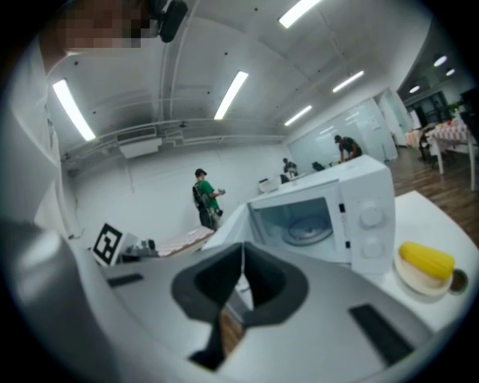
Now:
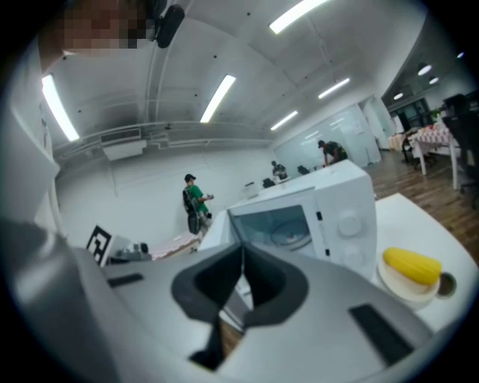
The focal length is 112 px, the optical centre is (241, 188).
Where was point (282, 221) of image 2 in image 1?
[300, 216]
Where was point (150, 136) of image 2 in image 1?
[165, 134]
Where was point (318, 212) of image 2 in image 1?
[341, 204]
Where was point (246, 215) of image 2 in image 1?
[266, 209]
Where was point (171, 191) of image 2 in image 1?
[185, 187]
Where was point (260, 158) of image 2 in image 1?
[274, 154]
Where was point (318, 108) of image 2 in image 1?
[333, 102]
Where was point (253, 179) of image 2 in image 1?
[267, 175]
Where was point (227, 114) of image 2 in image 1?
[240, 111]
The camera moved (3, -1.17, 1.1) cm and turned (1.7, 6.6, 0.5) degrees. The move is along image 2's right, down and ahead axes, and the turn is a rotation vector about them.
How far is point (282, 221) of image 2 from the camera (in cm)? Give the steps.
In image 1: (300, 216)
Lens distortion: small
With the camera's turn undone = (300, 216) rotated by (-1.7, -6.6, -0.5) degrees = (285, 218)
Parallax in x = 285 − 282 = 3 px, too small to triangulate
Estimated depth ≈ 57.2 cm
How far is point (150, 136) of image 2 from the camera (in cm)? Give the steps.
In image 1: (165, 134)
Lens distortion: too large to triangulate
Estimated depth ≈ 210.0 cm
